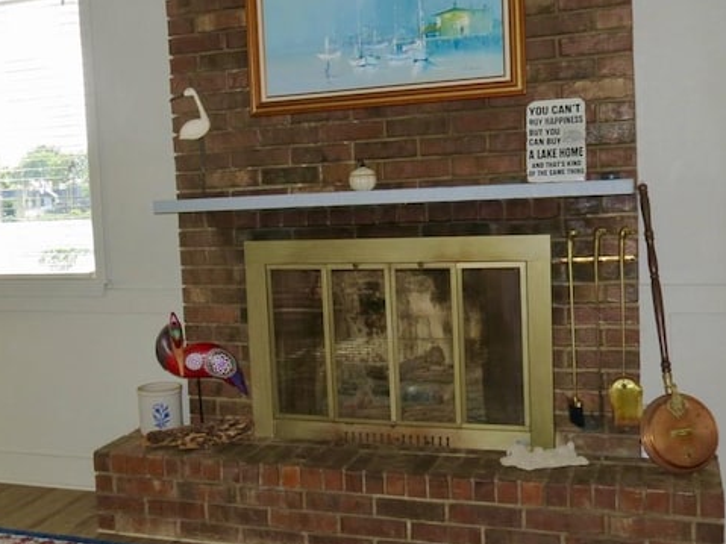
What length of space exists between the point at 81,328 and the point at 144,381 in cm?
36

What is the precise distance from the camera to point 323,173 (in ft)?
9.93

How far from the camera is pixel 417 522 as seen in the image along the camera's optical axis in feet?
8.73

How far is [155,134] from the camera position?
3299mm

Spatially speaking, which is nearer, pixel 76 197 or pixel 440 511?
pixel 440 511

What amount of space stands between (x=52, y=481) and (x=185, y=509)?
97 cm

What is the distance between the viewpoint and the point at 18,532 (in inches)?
120

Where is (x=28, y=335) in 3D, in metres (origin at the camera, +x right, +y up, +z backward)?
(-1.43, -0.27, -3.59)

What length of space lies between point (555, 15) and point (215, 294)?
157cm

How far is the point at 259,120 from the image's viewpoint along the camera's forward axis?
310cm

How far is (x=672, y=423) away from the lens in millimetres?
2479

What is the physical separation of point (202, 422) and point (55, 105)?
144 cm

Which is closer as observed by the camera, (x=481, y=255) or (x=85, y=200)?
(x=481, y=255)

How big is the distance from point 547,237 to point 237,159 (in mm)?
1194

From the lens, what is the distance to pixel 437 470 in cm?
265

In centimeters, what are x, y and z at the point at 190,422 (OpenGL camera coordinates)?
(-67, -58, -328)

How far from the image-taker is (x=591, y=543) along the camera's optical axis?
8.18 feet

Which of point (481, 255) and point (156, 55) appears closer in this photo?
point (481, 255)

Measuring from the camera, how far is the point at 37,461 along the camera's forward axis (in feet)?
11.9

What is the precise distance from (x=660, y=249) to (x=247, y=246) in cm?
142

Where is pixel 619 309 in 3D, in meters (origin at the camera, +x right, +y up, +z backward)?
(0.83, -0.12, -2.74)
